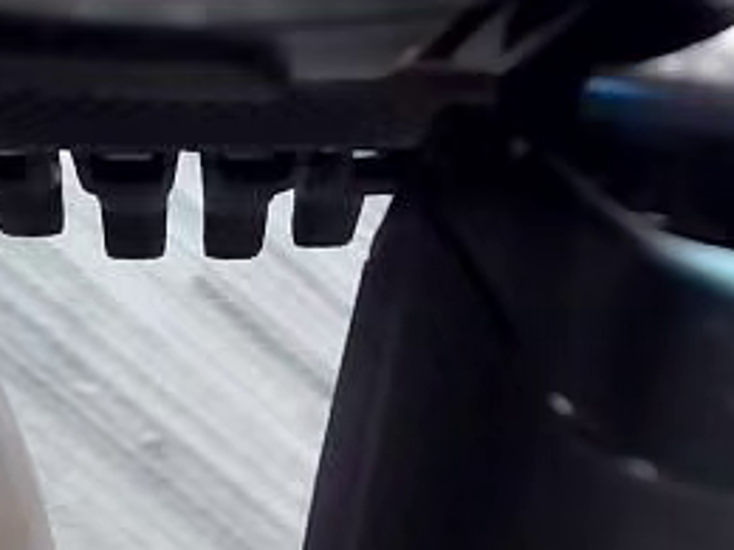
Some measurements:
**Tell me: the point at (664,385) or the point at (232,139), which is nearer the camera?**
The point at (664,385), it seems.

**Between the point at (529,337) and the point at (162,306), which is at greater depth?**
I think the point at (162,306).

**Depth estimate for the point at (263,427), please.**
About 63.8cm.

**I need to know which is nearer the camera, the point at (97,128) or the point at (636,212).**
Should be the point at (636,212).

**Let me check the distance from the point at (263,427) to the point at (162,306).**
Estimated: 12.1cm.

